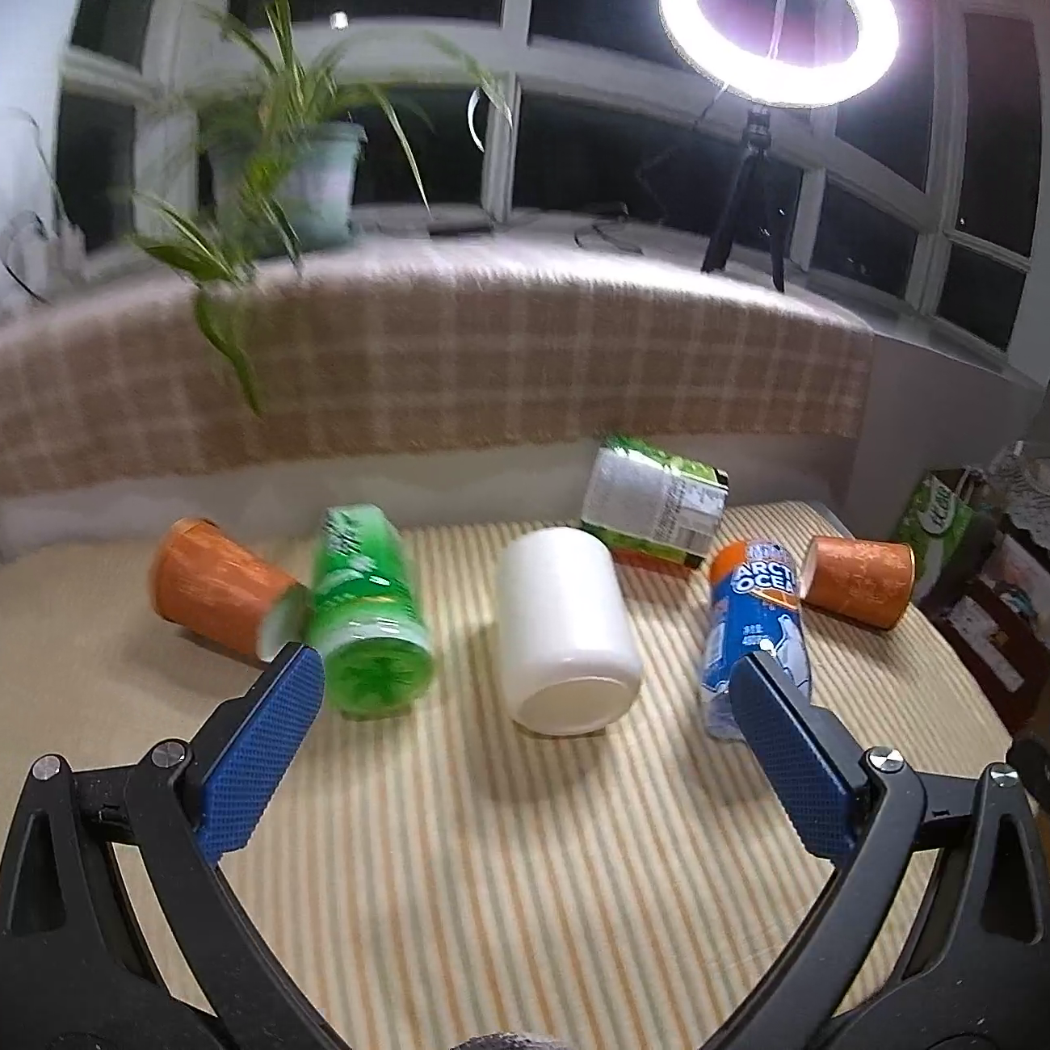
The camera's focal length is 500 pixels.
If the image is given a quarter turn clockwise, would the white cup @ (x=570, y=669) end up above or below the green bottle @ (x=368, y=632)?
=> below
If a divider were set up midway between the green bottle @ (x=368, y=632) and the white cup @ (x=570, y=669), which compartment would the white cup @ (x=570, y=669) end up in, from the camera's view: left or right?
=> right
